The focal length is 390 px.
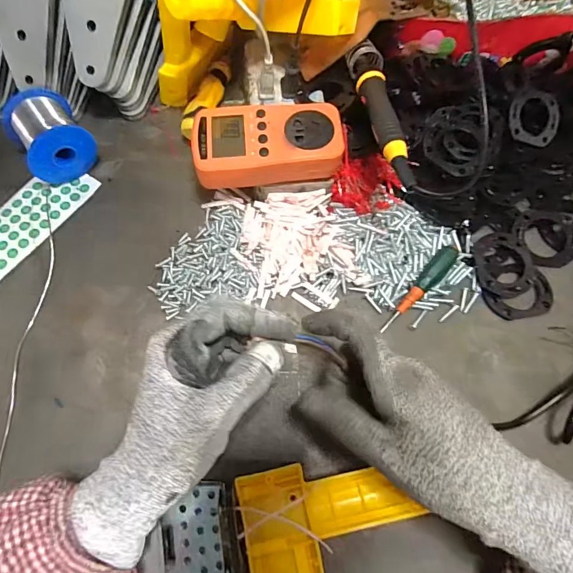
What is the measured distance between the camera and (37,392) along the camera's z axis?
0.999 feet

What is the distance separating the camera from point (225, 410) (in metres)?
0.203

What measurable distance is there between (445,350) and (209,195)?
0.844 feet

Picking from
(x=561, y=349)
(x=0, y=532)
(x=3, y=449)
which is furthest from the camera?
(x=561, y=349)

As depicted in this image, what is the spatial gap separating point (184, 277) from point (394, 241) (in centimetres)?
19.3

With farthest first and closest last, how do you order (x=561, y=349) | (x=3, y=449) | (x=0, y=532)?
(x=561, y=349) > (x=3, y=449) > (x=0, y=532)

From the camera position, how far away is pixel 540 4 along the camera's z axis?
405 mm

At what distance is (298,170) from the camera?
329mm

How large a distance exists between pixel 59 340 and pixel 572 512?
36.1cm

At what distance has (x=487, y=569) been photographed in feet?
0.962

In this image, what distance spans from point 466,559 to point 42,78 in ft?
1.723

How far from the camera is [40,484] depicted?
0.220m

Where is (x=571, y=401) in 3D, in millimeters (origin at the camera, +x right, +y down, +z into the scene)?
(219, 88, 328)

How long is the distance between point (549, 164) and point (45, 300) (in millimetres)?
496

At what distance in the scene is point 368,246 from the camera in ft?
1.180

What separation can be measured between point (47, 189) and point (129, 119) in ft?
0.373

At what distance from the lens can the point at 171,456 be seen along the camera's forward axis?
19.8 cm

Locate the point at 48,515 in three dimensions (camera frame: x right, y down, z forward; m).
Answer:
(-0.129, 0.123, 0.203)

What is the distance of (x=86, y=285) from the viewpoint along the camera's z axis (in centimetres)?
33.4

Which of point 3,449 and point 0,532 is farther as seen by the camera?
point 3,449

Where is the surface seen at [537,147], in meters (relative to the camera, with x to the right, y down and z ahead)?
(0.237, -0.134, 0.387)

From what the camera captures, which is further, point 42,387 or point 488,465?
point 42,387

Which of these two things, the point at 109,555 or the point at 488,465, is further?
the point at 488,465
